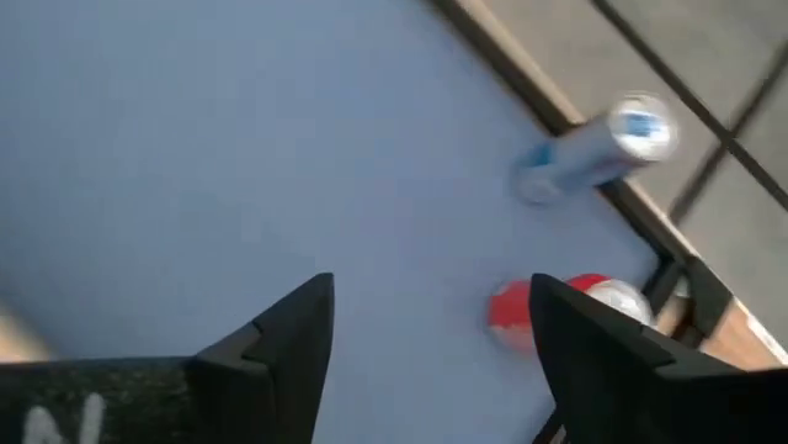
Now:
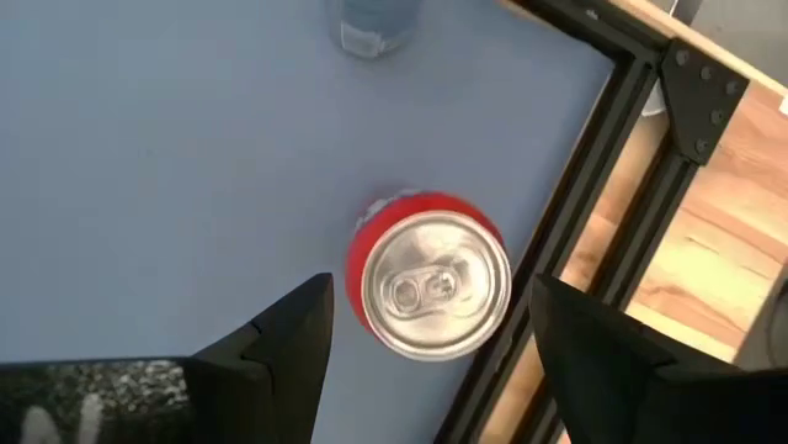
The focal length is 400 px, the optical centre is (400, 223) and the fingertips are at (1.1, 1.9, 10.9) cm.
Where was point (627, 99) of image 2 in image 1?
[667, 282]
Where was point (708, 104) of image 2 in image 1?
[714, 300]
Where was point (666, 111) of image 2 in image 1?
[689, 297]
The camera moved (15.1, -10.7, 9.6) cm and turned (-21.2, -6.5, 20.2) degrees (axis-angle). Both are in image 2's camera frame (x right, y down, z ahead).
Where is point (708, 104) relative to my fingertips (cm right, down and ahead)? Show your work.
Match in image 1: (714, 300)
Lens distortion: small
With the camera's turn undone = (714, 300) rotated by (21.2, 6.5, -20.2) degrees = (795, 11)
Shift in y = 11 − 104 = -93 px
Pixels from centre = 11 − 223 = -212 px
Depth = (focal length × move down − pixels from centre × move ahead) ÷ shift = (400 × (-10.7) − (-212) × 9.6) ÷ (-93) = (-4280 − (-2035.2)) ÷ (-93) = -2244.8 ÷ (-93) = 24.1 cm
Right of the camera ≈ 18.8 cm
Down from the camera ≈ -7.3 cm
From the fingertips = (right, down, depth) − fingertips = (18.8, -7.3, 24.1) − (1.1, 1.9, 10.9) = (17.7, -9.2, 13.2) cm
Between the fingers? no
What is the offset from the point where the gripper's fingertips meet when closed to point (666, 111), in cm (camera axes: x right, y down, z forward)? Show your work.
Match in image 1: (689, 297)
Lens distortion: small
With the camera's turn undone = (689, 297) rotated by (21.2, 6.5, -20.2) degrees = (763, 19)
Shift in x = 763 − 666 = 97 px
Pixels from centre = 763 − 400 = 363 px
Depth = (focal length × move right − pixels from centre × move ahead) ÷ shift = (400 × 15.1 − 363 × 9.6) ÷ 97 = (6040 − 3484.8) ÷ 97 = 2555.2 ÷ 97 = 26.3 cm
Right of the camera ≈ 17.7 cm
Down from the camera ≈ -7.5 cm
From the fingertips = (right, down, depth) − fingertips = (17.7, -7.5, 26.3) − (1.1, 1.9, 10.9) = (16.6, -9.4, 15.4) cm
Between the fingers? no
